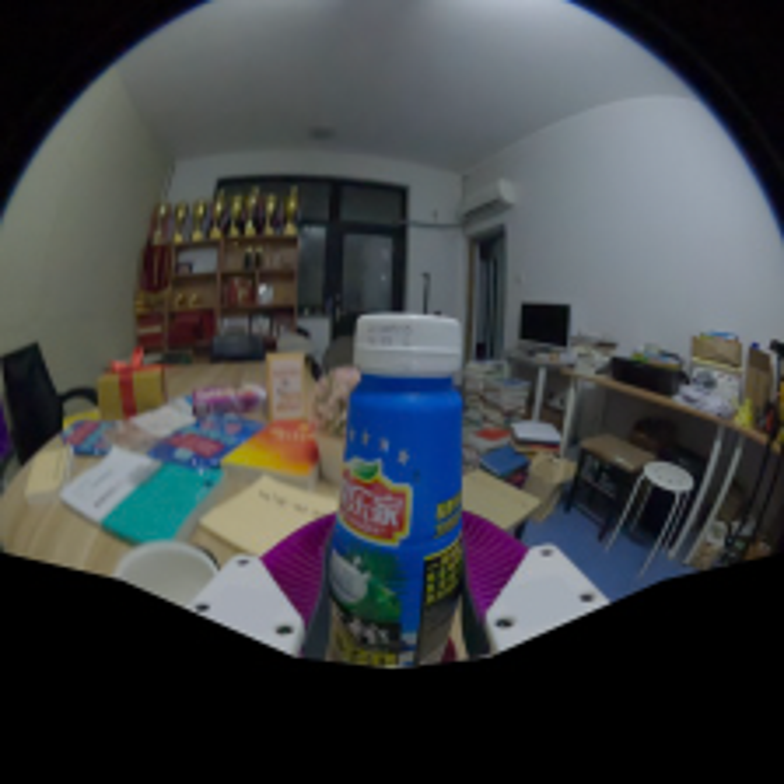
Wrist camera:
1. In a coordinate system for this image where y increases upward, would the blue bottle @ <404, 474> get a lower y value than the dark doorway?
Yes.
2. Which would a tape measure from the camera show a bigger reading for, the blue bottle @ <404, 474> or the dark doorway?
The dark doorway.
